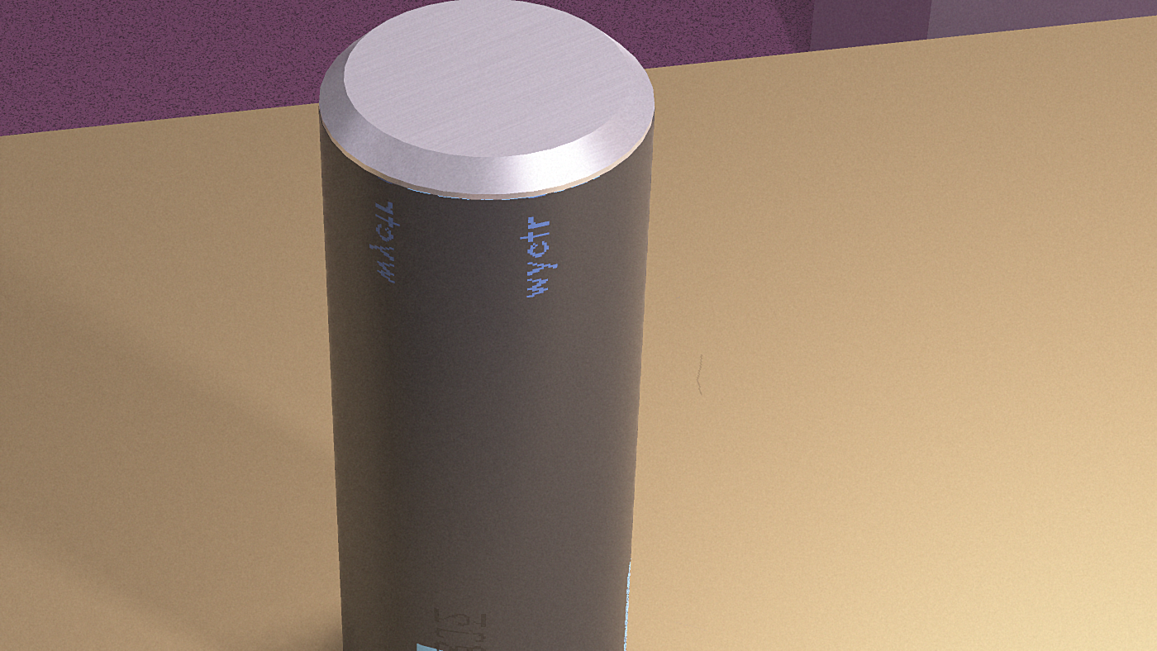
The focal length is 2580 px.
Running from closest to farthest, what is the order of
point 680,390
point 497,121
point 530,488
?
1. point 497,121
2. point 530,488
3. point 680,390

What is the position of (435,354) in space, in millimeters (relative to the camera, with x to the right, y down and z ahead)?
(-23, 5, 408)

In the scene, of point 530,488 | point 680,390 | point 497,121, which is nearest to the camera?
point 497,121

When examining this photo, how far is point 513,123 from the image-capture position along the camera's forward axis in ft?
1.295

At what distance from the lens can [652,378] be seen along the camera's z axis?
1.826 ft

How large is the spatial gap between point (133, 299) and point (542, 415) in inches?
7.20

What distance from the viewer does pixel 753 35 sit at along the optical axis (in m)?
2.263

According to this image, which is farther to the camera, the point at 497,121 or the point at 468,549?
the point at 468,549

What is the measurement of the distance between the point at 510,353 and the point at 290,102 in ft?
5.851

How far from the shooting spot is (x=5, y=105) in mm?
2150

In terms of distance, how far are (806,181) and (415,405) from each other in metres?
0.220

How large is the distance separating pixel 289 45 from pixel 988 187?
1668 mm

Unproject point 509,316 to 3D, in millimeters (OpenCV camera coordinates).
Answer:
(-11, -1, 402)

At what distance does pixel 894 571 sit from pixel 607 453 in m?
0.101

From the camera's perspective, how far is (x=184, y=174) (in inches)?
24.03

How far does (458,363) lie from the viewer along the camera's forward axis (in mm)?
408

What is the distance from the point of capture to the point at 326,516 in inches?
20.49

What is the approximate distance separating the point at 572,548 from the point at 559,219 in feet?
0.235

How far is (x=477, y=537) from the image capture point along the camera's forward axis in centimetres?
43.2

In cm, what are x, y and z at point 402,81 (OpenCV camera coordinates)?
(-2.8, -3.8, 40.3)

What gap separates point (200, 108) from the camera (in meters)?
2.154

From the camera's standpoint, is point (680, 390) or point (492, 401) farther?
point (680, 390)
